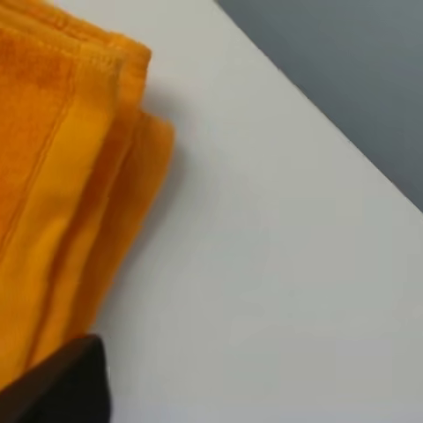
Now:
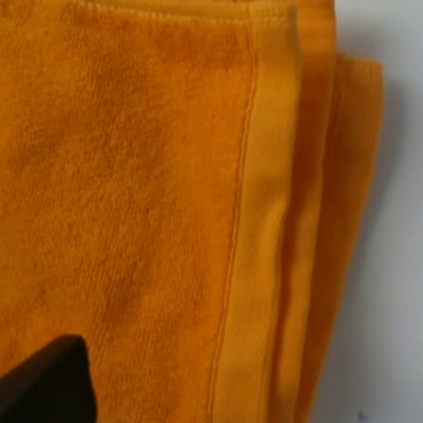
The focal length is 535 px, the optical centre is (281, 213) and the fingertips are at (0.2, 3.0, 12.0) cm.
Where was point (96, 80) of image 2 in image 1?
out of view
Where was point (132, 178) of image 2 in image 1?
out of view
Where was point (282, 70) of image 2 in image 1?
[96, 109]
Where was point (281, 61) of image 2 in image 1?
[98, 100]
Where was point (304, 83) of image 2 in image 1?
[112, 126]
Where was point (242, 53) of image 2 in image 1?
[61, 80]
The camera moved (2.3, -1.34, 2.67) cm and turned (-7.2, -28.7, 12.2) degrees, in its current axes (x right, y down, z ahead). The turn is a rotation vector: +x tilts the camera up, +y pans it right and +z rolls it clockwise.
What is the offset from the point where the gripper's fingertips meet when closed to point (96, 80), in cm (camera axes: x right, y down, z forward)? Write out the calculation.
Same point in image 1: out of view, so can't triangulate
Estimated depth ≈ 18.9 cm
Right of the camera = (x - centre x) * depth / focal length = (96 - 281) * 18.9 / 535 = -6.5 cm
Down from the camera = (y - centre y) * depth / focal length = (80 - 213) * 18.9 / 535 = -4.7 cm
Offset = (right, down, depth) - fingertips = (-6.5, -4.7, 18.9) - (0.2, 3.0, 12.0) = (-6.7, -7.7, 6.9) cm
Between the fingers? no
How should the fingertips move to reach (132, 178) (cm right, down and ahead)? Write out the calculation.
Same point in image 1: out of view, so can't triangulate
Estimated depth ≈ 18.9 cm
Right of the camera = (x - centre x) * depth / focal length = (132 - 281) * 18.9 / 535 = -5.3 cm
Down from the camera = (y - centre y) * depth / focal length = (178 - 213) * 18.9 / 535 = -1.2 cm
Offset = (right, down, depth) - fingertips = (-5.3, -1.2, 18.9) - (0.2, 3.0, 12.0) = (-5.5, -4.2, 6.9) cm
Between the fingers? no
